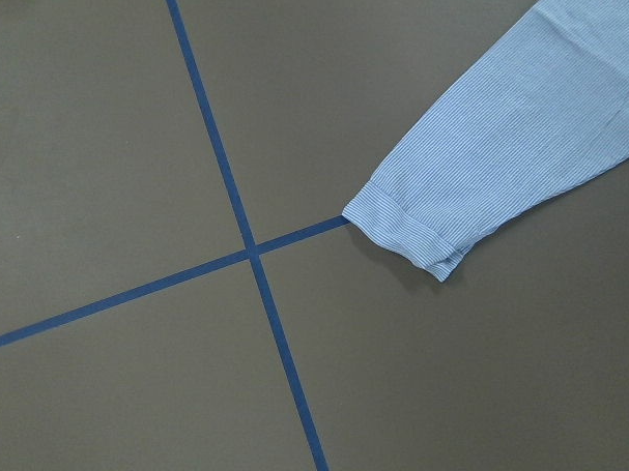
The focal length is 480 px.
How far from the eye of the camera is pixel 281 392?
1.433ft

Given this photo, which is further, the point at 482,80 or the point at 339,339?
the point at 482,80

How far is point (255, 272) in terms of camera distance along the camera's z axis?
0.457 meters

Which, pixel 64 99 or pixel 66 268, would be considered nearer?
pixel 66 268

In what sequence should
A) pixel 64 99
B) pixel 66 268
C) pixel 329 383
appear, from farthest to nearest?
pixel 64 99
pixel 66 268
pixel 329 383

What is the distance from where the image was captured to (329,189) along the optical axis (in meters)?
0.466

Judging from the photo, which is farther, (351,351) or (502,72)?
(502,72)

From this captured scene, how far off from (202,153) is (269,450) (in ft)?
0.945

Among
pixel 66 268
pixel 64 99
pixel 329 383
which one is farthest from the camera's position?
pixel 64 99

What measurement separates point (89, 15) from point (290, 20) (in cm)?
21.5

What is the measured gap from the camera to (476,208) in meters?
0.451

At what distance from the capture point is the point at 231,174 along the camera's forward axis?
1.559 feet

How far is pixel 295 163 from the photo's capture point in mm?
473

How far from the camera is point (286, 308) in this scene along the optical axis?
0.449 m

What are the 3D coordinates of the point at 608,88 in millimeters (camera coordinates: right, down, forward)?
(284, -142, 464)

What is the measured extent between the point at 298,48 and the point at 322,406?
351mm

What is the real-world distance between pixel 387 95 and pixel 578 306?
0.876 ft

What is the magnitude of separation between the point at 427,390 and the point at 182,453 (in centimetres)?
22.8

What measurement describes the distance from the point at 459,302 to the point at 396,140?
0.166 m

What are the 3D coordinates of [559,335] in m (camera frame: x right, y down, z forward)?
(0.219, 0.090, 0.429)

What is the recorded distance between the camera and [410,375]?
43.2 centimetres

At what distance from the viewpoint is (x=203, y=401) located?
1.444 feet

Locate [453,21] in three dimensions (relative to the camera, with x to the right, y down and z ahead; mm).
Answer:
(140, -216, 488)
